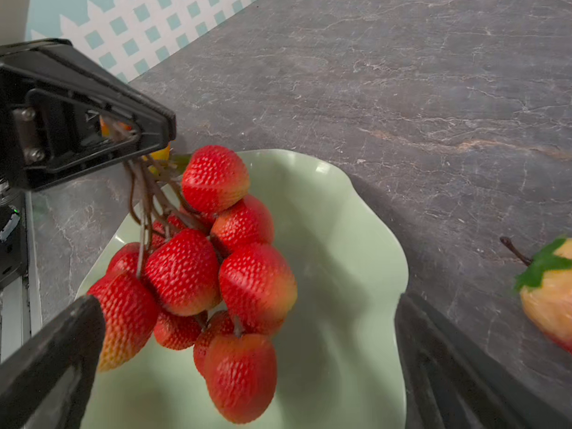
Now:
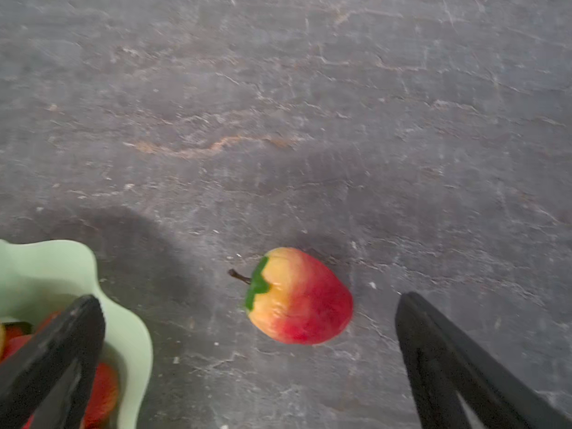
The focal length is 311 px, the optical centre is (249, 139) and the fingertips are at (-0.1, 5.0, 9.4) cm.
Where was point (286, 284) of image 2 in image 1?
out of view
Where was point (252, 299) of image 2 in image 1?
[538, 277]
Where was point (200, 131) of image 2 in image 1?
[445, 131]
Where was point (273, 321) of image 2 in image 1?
out of view
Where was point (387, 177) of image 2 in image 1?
out of view
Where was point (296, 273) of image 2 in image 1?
out of view
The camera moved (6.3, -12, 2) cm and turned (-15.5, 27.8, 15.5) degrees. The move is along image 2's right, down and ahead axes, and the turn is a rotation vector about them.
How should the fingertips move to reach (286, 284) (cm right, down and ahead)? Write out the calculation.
Same point in image 1: out of view, so can't triangulate
Estimated depth ≈ 20.7 cm
Right of the camera ≈ 2.4 cm
Down from the camera ≈ 9.1 cm
Offset = (right, down, depth) − fingertips = (2.4, 9.1, 20.7) − (-0.1, 5.0, 9.4) = (2.5, 4.1, 11.3) cm
Between the fingers? no
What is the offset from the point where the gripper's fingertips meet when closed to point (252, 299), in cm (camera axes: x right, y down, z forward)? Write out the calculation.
Same point in image 1: (538, 277)
Lens distortion: small
With the camera's turn undone = (538, 277) rotated by (15.5, -27.8, -15.5) degrees = (336, 123)
Disparity in y = 123 − 299 = -176 px
Pixels from centre = 123 − 139 = -16 px
Depth = (focal length × move down − pixels from centre × move ahead) / disparity = (311 × (-12) − (-16) × 2) / (-176) = (-3732 − (-32)) / (-176) = -3700 / (-176) = 21.0 cm
Right of the camera ≈ 0.2 cm
Down from the camera ≈ 10.1 cm
Offset = (right, down, depth) − fingertips = (0.2, 10.1, 21.0) − (-0.1, 5.0, 9.4) = (0.3, 5.1, 11.6) cm
Between the fingers? no
